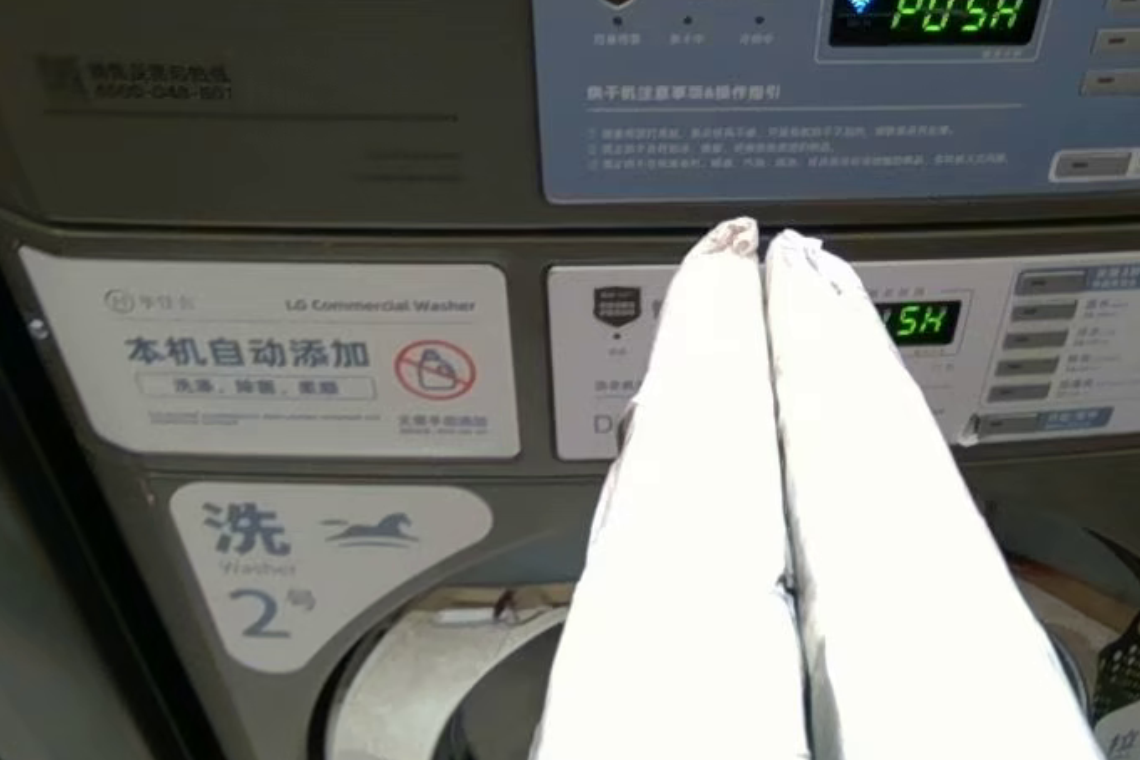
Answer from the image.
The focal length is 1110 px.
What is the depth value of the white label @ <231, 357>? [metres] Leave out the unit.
0.449

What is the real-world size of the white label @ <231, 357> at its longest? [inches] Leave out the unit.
7.3

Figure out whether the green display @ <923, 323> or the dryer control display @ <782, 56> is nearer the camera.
dryer control display

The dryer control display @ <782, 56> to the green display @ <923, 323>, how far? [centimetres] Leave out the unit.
13.8

